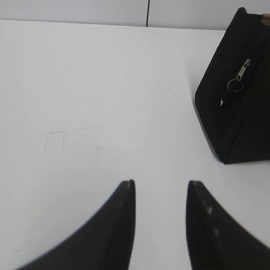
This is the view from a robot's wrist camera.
### Teleop check — nudging the hand 54 centimetres forward, would it still be short of the zipper at (240, 76)? (Y/N)
N

### Check: the zipper at (240, 76) lies to the left of the end effector? (Y/N)
N

